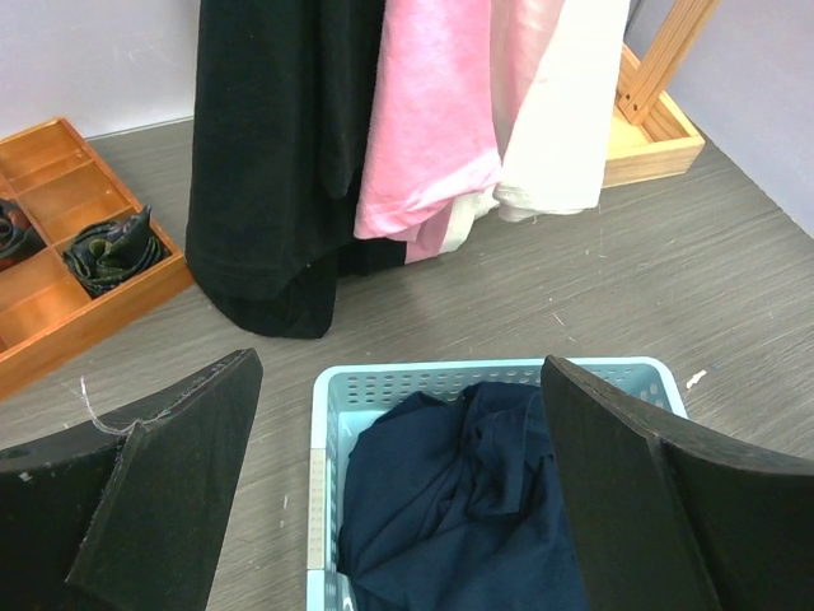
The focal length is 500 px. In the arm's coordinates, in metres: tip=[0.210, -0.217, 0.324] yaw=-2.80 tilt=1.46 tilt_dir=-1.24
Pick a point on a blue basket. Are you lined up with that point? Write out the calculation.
Blue basket: at (351, 395)
Where the gripper would land, going straight down: (372, 520)
Offset right in the image ≈ -0.022 m
Offset up in the image ≈ 0.103 m
Image right, in the arm's axes = (cos(yaw), sin(yaw)) = (cos(-2.80), sin(-2.80)) = (-0.942, -0.335)
Image up, in the arm's axes = (-sin(yaw), cos(yaw)) = (0.335, -0.942)
Move = offset right × image right + offset up × image up = -0.022 × (-0.942, -0.335) + 0.103 × (0.335, -0.942) = (0.055, -0.090) m
Target = tip + move = (0.210, -0.217) + (0.055, -0.090) = (0.265, -0.307) m
Length of the move = √(0.055² + (-0.090)²) = 0.105 m
Lined up (within 0.02 m)? 0.105 ≥ 0.02, so no
